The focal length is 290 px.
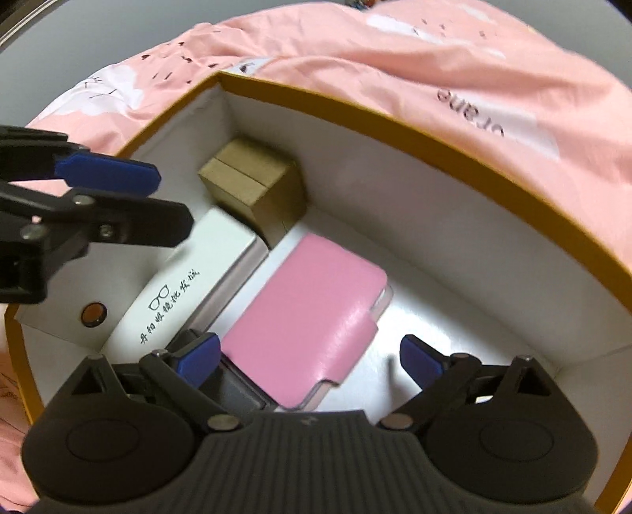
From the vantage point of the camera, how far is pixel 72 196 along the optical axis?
0.299 feet

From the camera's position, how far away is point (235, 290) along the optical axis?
7.91 inches

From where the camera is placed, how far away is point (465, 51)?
0.223m

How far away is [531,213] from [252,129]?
0.178 m

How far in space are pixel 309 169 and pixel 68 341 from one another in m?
0.216

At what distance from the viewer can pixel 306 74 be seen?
0.249m

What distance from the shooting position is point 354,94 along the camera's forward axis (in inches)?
8.98

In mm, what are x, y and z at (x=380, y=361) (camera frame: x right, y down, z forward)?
(43, 57, 170)

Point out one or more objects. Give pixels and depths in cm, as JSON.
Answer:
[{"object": "pink wallet", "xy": [304, 320], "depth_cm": 17.2}]

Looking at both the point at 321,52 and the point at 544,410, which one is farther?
the point at 321,52

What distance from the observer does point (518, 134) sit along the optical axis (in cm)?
20.6

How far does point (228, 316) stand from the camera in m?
0.196

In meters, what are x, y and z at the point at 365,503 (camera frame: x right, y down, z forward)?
(0.009, 0.037, 0.035)

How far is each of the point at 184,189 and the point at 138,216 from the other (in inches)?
3.57

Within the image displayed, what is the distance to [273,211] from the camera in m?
0.194

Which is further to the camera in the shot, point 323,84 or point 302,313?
point 323,84

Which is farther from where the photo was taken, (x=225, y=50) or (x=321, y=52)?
(x=225, y=50)

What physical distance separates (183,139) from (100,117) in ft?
0.755
